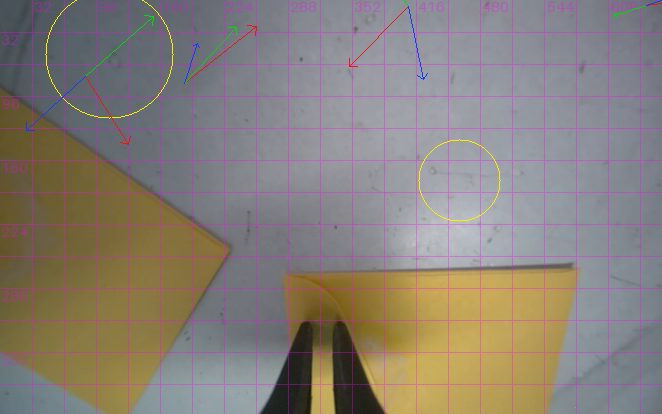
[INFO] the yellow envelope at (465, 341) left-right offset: right by 5.8 centimeters
